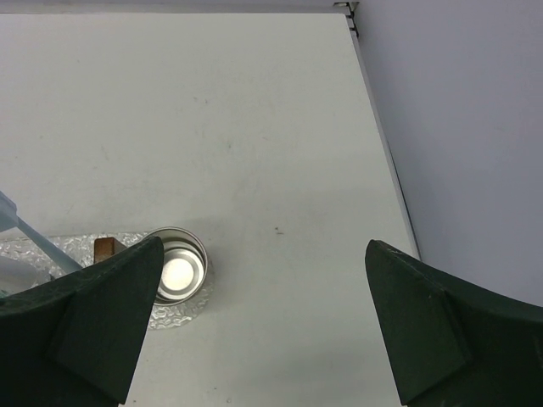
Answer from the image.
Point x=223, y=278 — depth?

Maybe 41.5 centimeters.

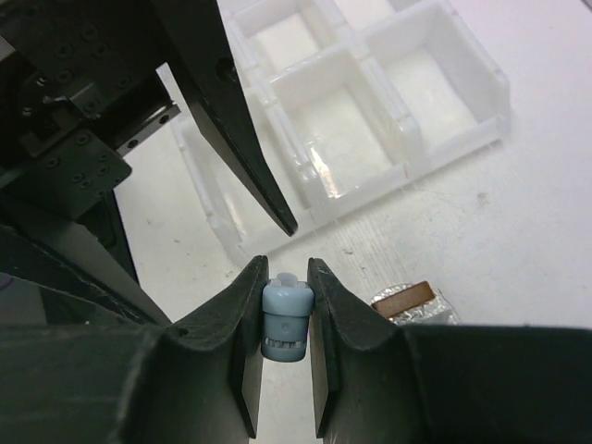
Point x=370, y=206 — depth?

Maybe 45.8 centimeters.

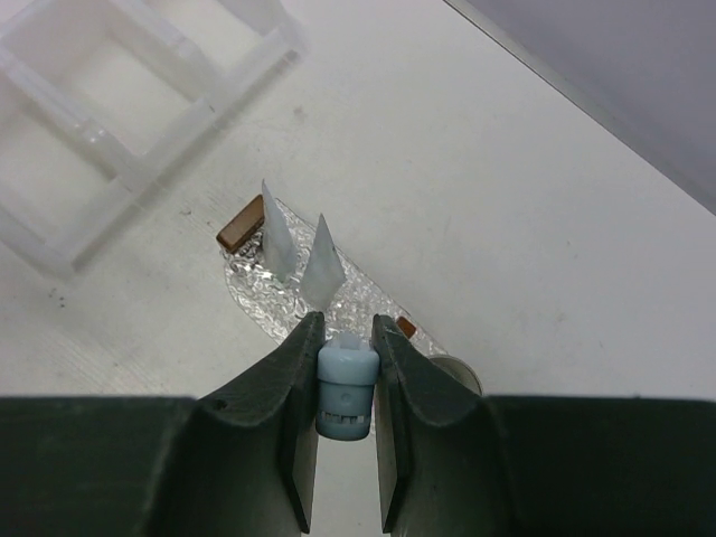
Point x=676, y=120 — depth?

Maybe 53.8 centimeters.

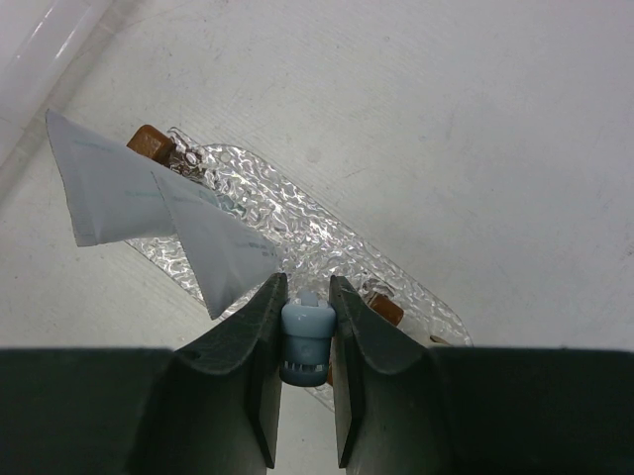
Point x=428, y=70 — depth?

Maybe 30.7 centimeters.

